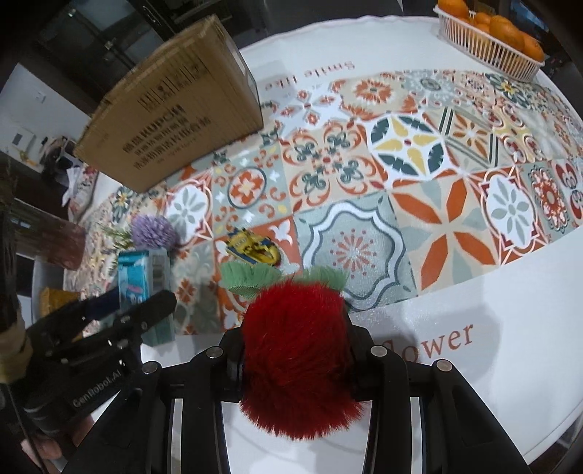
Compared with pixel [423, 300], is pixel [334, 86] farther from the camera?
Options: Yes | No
Yes
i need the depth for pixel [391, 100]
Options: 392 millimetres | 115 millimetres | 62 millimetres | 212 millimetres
212 millimetres
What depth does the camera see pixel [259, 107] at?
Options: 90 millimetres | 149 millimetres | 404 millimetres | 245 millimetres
245 millimetres
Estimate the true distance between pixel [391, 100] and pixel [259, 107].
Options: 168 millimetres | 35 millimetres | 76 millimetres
168 millimetres
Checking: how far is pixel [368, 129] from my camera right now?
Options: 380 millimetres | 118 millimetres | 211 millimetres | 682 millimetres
211 millimetres
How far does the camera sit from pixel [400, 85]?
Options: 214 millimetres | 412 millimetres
214 millimetres
